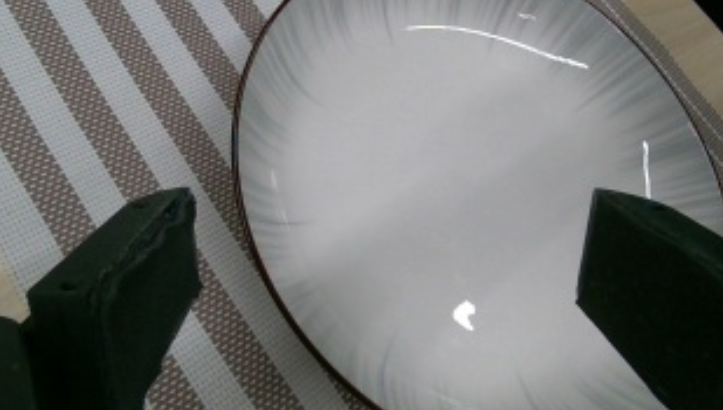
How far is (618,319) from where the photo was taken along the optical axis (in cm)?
8.7

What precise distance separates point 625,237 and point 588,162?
145 millimetres

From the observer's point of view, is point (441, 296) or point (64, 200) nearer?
point (64, 200)

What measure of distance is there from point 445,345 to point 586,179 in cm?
9.8

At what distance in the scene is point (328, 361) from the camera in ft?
0.422

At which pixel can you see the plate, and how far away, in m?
(457, 181), 0.199 m

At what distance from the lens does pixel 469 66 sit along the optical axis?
21.2cm

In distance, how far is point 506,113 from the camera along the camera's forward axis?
21.3cm

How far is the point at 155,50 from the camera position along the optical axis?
177 millimetres

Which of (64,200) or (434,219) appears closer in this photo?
(64,200)

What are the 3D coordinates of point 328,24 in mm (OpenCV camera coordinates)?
(-12, -65, 181)

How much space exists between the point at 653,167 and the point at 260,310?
16.7 centimetres

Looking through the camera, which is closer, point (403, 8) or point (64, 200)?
point (64, 200)

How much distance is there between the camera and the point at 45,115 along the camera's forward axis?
0.158m

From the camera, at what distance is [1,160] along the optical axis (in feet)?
0.490

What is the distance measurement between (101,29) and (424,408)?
0.164m

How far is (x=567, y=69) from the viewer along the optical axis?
0.219m

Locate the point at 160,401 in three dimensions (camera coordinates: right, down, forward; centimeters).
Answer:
(-5.7, 5.6, 14.2)
